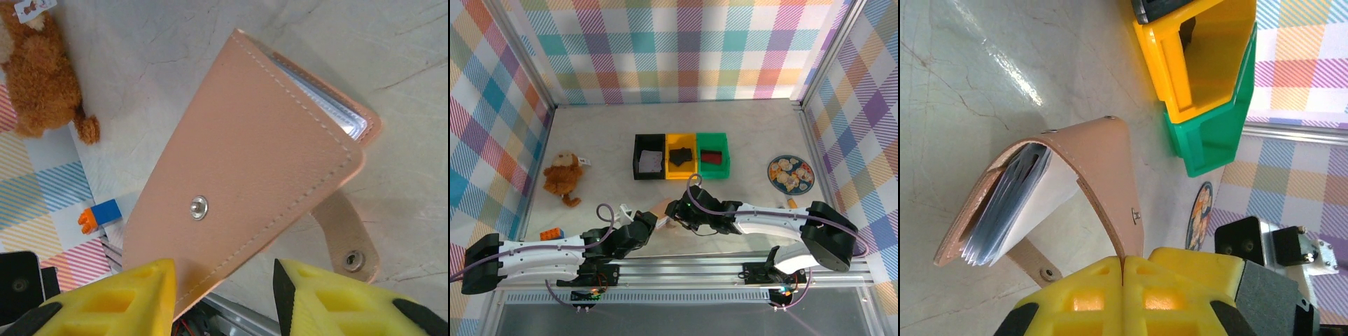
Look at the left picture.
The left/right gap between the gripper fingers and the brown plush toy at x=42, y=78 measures 24.4 centimetres to the left.
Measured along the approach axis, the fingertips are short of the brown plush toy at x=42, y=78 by 31.6 centimetres.
